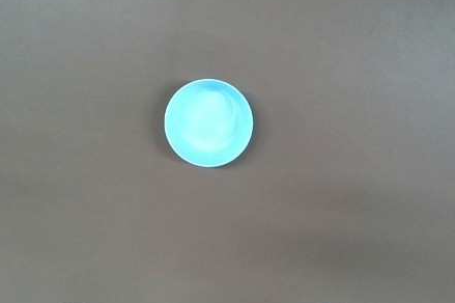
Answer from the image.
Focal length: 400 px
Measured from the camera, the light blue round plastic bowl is twenty-three inches away.
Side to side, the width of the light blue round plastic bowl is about five inches.
